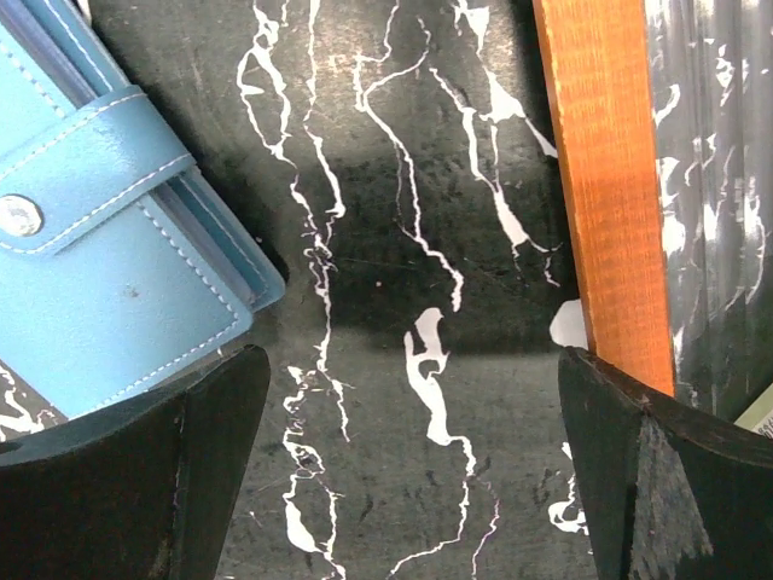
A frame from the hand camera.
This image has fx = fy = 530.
(1) How close are the fingertips to the wallet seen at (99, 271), distance-wise (cm)?
Solution: 8.1
